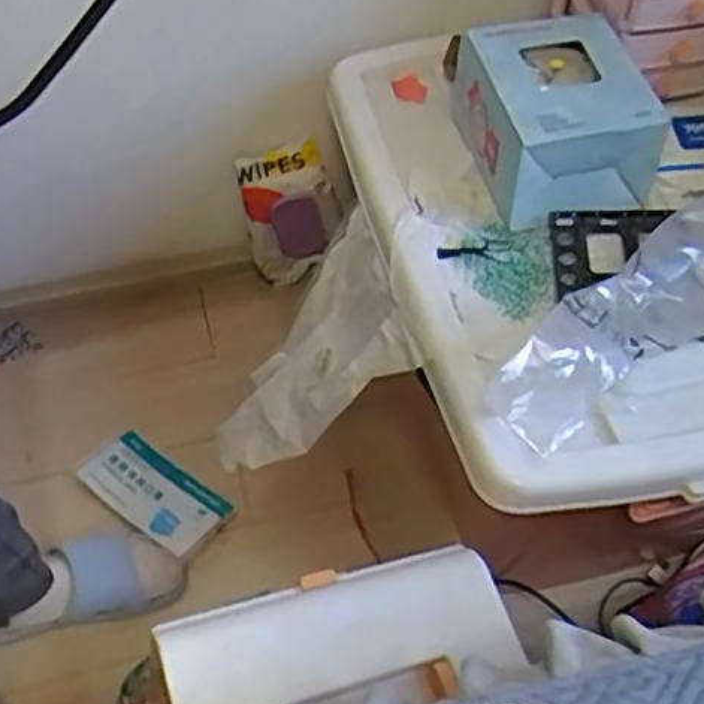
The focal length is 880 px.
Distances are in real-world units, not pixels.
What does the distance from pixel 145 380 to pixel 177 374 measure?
4.6 cm

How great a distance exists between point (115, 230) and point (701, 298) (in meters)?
0.810

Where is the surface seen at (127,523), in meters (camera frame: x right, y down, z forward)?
(-0.272, 0.209, 1.077)

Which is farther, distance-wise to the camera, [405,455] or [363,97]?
[405,455]

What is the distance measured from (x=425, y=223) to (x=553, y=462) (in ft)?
0.909

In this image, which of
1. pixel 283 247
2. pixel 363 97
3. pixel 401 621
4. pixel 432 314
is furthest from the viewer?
pixel 283 247

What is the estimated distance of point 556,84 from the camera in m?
0.873

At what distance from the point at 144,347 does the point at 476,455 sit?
0.701 meters

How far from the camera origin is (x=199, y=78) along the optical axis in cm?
115.5

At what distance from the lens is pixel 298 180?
1.158 meters

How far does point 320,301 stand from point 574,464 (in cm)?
39.7

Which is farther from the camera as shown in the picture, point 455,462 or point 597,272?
point 455,462

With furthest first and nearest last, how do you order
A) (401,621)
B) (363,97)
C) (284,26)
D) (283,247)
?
(283,247), (284,26), (363,97), (401,621)

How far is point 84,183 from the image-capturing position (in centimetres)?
124.8

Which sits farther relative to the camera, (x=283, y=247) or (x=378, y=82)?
(x=283, y=247)

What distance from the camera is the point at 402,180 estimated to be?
0.891 metres

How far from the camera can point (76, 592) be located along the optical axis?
3.330 ft

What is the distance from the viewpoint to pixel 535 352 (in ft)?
2.230

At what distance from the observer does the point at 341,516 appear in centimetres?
112.0

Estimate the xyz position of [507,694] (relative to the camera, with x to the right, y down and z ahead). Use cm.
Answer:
(8.4, 18.5, 47.2)

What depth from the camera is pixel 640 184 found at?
87.0 cm

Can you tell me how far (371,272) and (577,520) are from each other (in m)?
0.372

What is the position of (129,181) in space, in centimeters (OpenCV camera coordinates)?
(-30.7, -23.5, 123.4)
